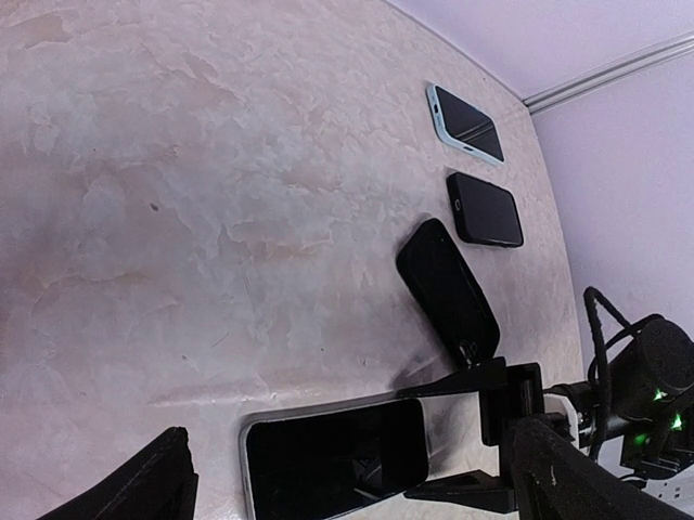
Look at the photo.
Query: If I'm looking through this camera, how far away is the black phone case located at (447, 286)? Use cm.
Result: Close to 33.7 cm.
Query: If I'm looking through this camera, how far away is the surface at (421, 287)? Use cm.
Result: Close to 31.0 cm.
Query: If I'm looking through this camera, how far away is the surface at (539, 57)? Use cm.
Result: Close to 57.7 cm.
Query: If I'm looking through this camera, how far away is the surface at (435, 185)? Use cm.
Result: Close to 37.0 cm.
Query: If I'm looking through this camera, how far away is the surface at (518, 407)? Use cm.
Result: Close to 24.5 cm.
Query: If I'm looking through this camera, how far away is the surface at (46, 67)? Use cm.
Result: Close to 15.0 cm.
